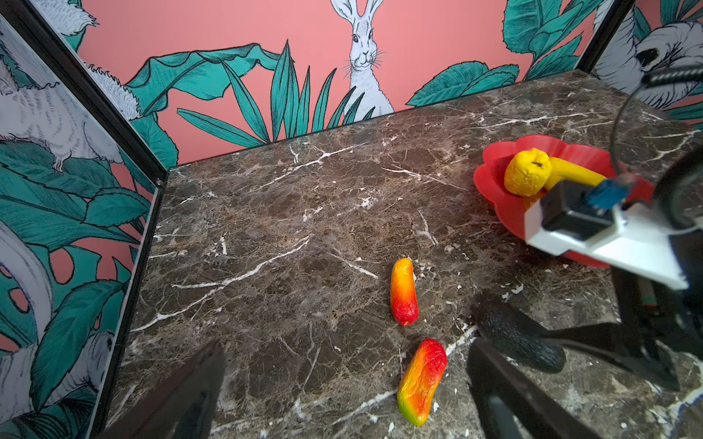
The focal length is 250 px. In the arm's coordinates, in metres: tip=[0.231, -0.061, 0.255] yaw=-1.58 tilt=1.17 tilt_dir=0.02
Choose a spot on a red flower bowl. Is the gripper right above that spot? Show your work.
Red flower bowl: at (511, 206)
Where the gripper would land: (361, 408)
Offset right in the image ≈ 0.276 m
Offset up in the image ≈ 0.259 m
Image right, in the arm's axes = (cos(yaw), sin(yaw)) = (cos(-1.58), sin(-1.58)) = (-0.009, -1.000)
Image up, in the arm's axes = (-sin(yaw), cos(yaw)) = (1.000, -0.009)
Move = offset right × image right + offset up × image up = 0.276 × (-0.009, -1.000) + 0.259 × (1.000, -0.009) = (0.257, -0.278) m
Target = tip + move = (0.231, -0.061) + (0.257, -0.278) = (0.488, -0.339) m
Distance to move = √(0.257² + (-0.278)²) = 0.379 m
Lined up (within 0.02 m)? 0.379 ≥ 0.02, so no
